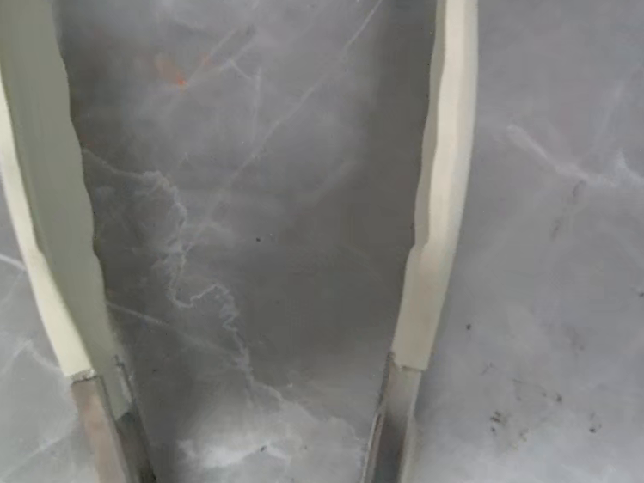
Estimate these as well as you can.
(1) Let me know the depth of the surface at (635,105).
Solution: Depth: 5.9 in.
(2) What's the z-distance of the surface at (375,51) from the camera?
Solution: I'd say 5.9 in.
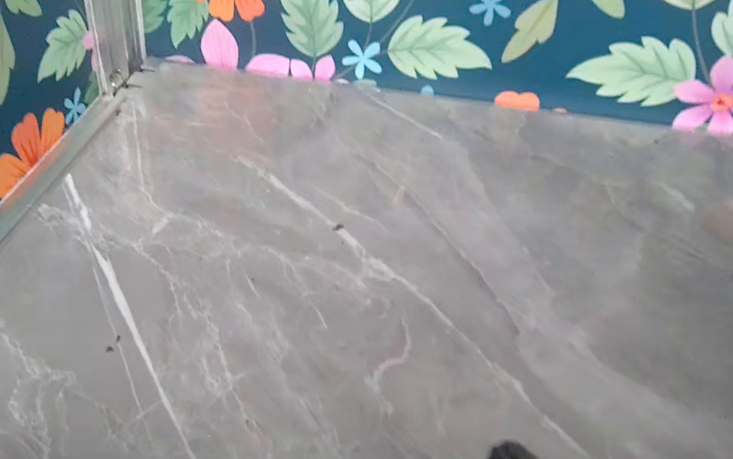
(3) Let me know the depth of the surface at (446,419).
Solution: Depth: 10.2 in.
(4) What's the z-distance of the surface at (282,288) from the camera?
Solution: I'd say 11.6 in.
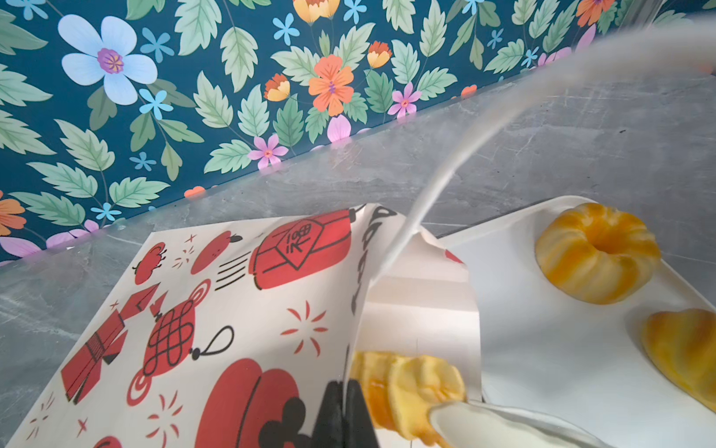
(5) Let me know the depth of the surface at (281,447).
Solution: Depth: 4.0 in.
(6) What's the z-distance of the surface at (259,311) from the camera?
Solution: I'd say 5.6 in.
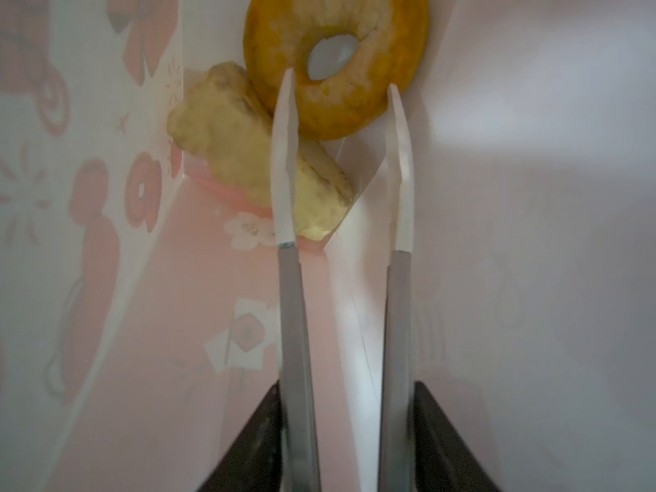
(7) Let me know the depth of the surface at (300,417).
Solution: Depth: 3.2 in.
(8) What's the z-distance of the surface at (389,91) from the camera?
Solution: I'd say 5.5 in.
